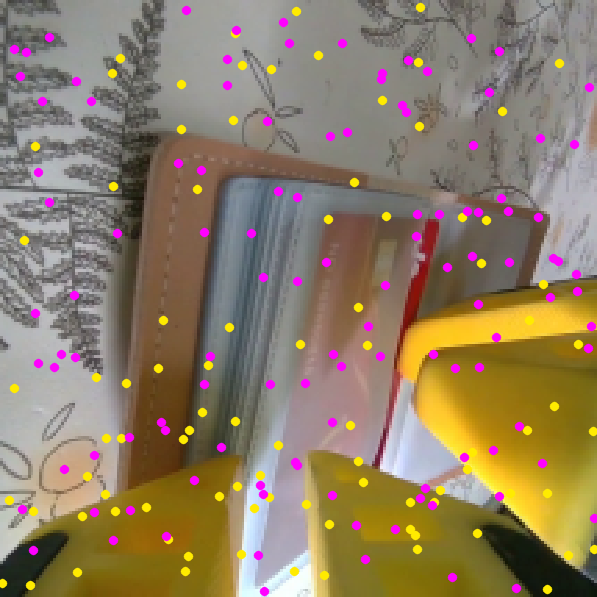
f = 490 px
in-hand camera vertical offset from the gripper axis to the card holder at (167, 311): up: 4 cm
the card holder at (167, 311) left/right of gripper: left
